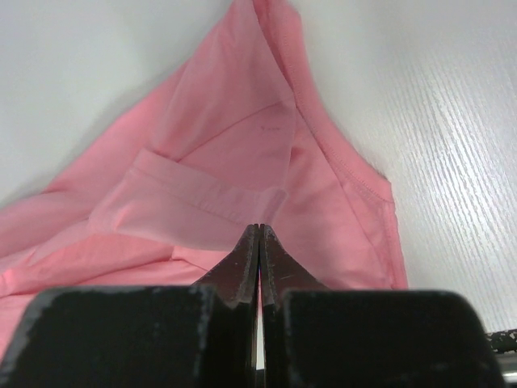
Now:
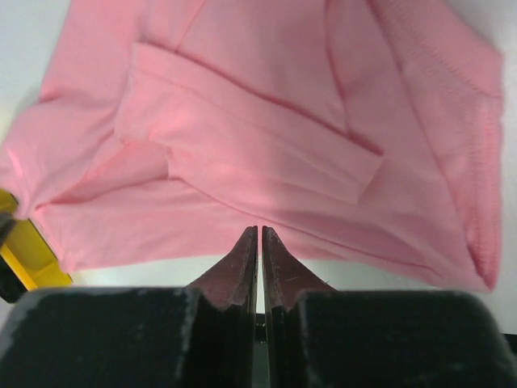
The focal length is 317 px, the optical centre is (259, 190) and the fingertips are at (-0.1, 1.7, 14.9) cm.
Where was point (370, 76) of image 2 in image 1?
[326, 189]
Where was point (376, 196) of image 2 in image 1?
[335, 259]
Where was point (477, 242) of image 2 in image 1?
[395, 283]
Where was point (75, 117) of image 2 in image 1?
[64, 207]
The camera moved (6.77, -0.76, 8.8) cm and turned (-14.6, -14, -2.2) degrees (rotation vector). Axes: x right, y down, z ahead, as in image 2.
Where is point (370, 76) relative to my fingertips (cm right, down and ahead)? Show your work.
Match in image 1: (326, 189)
Lens distortion: small
With the camera's turn undone = (326, 189) rotated by (14.6, 14, 2.2) degrees = (419, 107)
Shift in x = 419 - 370 = 49 px
Pixels from centre = 419 - 259 = 160 px
Depth = (focal length * move right - pixels from centre * move ahead) / shift = (317 * 6.77 - 160 * 8.8) / 49 = (2146.09 - 1408) / 49 = 738.09 / 49 = 15.1 cm
Right of the camera = (x - centre x) * depth / focal length = (370 - 259) * 15.1 / 317 = 5.3 cm
Down from the camera = (y - centre y) * depth / focal length = (76 - 190) * 15.1 / 317 = -5.4 cm
From the fingertips = (right, down, depth) - fingertips = (5.3, -5.4, 15.1) - (-0.1, 1.7, 14.9) = (5.4, -7.1, 0.2) cm
Would the fingertips close on that exact spot? no
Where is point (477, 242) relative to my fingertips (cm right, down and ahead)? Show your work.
Match in image 1: (395, 283)
Lens distortion: small
With the camera's turn undone = (395, 283) rotated by (14.6, 14, 2.2) degrees = (488, 214)
Shift in y = 214 - 242 = -28 px
Pixels from centre = 214 - 190 = 24 px
Depth = (focal length * move down - pixels from centre * move ahead) / shift = (317 * (-0.76) - 24 * 8.8) / (-28) = (-240.92 - 211.2) / (-28) = -452.12 / (-28) = 16.1 cm
Right of the camera: about 11.3 cm
Down from the camera: about 2.7 cm
From the fingertips = (right, down, depth) - fingertips = (11.3, 2.7, 16.1) - (-0.1, 1.7, 14.9) = (11.4, 1.0, 1.2) cm
Would the fingertips close on that exact spot? no
